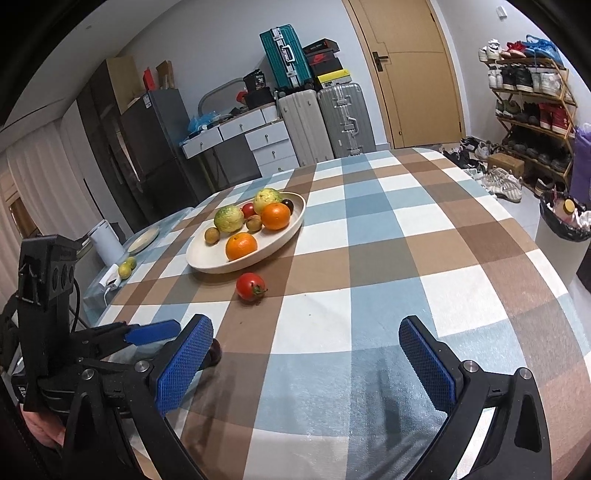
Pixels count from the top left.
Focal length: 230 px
Distance of point [337, 170] from the lens?
=> That's 487 mm.
Say how far point [218, 327] is from point [383, 78].
=> ~2415 mm
What's the range from the camera to point [477, 130]?
=> The camera is 1589 mm from point [477, 130].
What's the z-distance of point [453, 220] from the camera?
=> Roughly 231 mm.
Point [218, 327] and point [383, 78]: which of them is farther from the lens?
=> Point [383, 78] is more distant.
please estimate depth for point [235, 362]
=> I'd say 173 mm.
How far does point [199, 374] lie from the point of view of this shot?
=> Looks like 169 mm.
